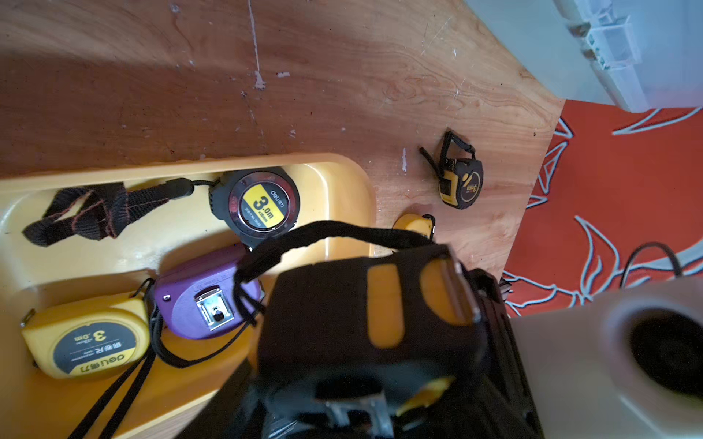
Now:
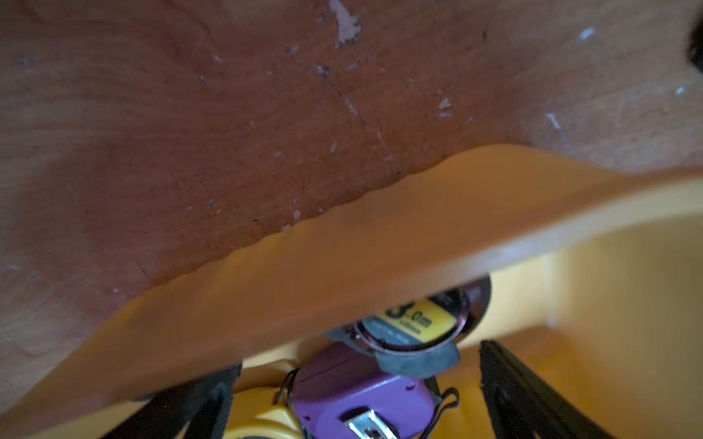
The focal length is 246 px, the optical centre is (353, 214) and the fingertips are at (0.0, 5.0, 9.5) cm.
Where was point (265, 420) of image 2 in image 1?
[118, 309]
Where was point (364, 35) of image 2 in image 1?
[266, 90]
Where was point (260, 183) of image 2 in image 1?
[186, 130]
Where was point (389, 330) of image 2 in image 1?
[252, 216]
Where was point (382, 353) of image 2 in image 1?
[246, 229]
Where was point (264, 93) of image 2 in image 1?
[210, 88]
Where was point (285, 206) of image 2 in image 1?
[196, 149]
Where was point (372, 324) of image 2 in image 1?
[245, 209]
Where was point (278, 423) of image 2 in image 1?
[130, 313]
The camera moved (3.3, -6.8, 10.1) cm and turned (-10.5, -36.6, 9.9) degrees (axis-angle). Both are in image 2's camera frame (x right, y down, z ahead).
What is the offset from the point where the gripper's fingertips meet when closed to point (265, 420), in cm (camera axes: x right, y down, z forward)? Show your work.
In image 1: (118, 309)
Lens distortion: small
Without the rotation = (118, 309) rotated by (10.5, 36.6, -9.9) degrees = (336, 258)
Shift in y = 258 - 420 = -162 px
Pixels from centre = 258 - 214 = 44 px
Depth = (focal length × move down - pixels from centre × move ahead) / shift = (246 × (-6.8) - 44 × 10.1) / (-162) = (-1672.8 - 444.4) / (-162) = -2117.2 / (-162) = 13.1 cm
Right of the camera ≈ -4.7 cm
Down from the camera ≈ 10.3 cm
Offset = (right, down, depth) - fingertips = (-4.7, 10.3, 13.1) - (0.0, 5.0, 9.5) = (-4.7, 5.3, 3.6) cm
Would the fingertips close on that exact spot? no
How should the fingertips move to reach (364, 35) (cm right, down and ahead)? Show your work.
In image 1: (266, 90)
Lens distortion: small
Without the rotation = (266, 90) rotated by (10.5, 36.6, -9.9) degrees = (402, 38)
Shift in x = 402 - 364 = 38 px
Pixels from centre = 402 - 353 = 49 px
Depth = (focal length × move right - pixels from centre × move ahead) / shift = (246 × 3.3 - 49 × 10.1) / 38 = (811.8 - 494.9) / 38 = 316.9 / 38 = 8.3 cm
Right of the camera ≈ 0.4 cm
Down from the camera ≈ -5.7 cm
Offset = (right, down, depth) - fingertips = (0.4, -5.7, 8.3) - (0.0, 5.0, 9.5) = (0.4, -10.7, -1.2) cm
Would the fingertips close on that exact spot? no
